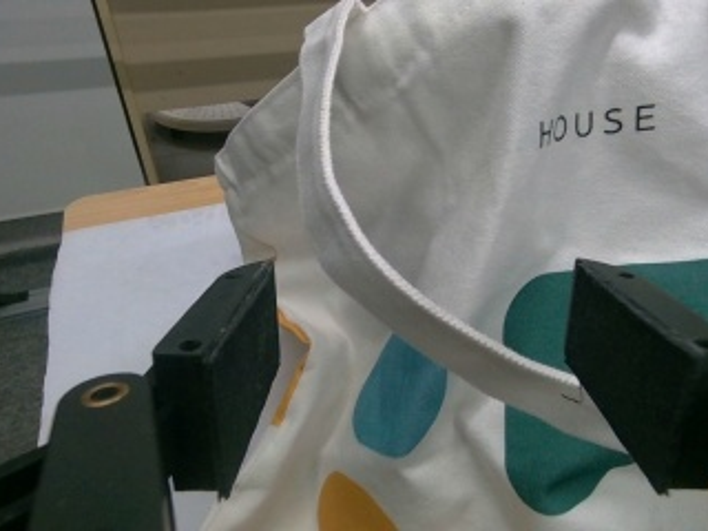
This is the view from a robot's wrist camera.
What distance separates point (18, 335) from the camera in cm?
116.4 cm.
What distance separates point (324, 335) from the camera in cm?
24.8 cm.
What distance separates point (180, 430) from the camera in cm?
7.4 cm.
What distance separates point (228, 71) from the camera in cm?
141.1 cm.
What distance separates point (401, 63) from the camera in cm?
19.3 cm.
